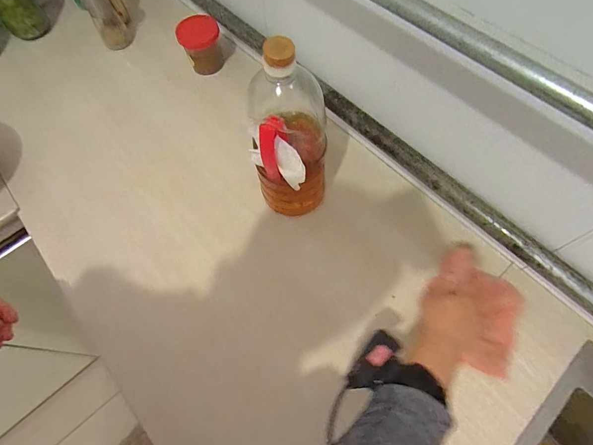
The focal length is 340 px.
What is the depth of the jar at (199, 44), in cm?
72.1
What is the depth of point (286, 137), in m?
0.430
